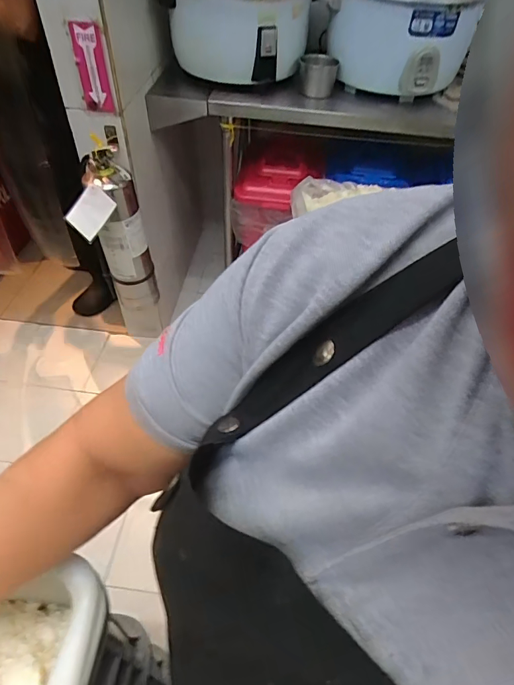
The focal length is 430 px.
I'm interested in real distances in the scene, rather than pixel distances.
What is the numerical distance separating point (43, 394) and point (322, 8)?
5.541 feet

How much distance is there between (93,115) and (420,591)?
4.140 feet

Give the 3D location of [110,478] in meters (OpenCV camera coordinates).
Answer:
(-0.119, 0.111, 0.348)

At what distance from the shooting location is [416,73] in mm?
1235

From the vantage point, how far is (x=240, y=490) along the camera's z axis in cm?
23.6

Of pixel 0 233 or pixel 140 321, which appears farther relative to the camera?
pixel 140 321

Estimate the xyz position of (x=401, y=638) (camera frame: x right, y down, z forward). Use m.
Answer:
(0.056, 0.115, 0.166)

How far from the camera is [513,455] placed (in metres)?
0.15

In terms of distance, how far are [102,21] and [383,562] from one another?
133.4cm

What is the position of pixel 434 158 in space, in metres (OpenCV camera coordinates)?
(0.612, -0.635, 1.480)

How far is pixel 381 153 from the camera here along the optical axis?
59.99 inches

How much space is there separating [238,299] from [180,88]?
125.8cm

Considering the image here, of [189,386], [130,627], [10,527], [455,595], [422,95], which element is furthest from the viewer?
[422,95]

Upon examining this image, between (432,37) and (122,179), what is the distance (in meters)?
0.95

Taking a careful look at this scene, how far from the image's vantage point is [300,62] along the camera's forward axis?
52.62 inches

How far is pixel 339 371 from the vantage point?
200 mm

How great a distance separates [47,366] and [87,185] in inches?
29.16

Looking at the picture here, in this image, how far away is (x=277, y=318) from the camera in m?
0.22

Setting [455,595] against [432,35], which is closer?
[455,595]

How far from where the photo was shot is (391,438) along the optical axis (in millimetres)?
181

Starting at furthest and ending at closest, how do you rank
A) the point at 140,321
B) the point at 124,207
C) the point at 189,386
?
the point at 140,321
the point at 124,207
the point at 189,386

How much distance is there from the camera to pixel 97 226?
3.733 feet

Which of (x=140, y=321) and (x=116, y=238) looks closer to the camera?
(x=116, y=238)
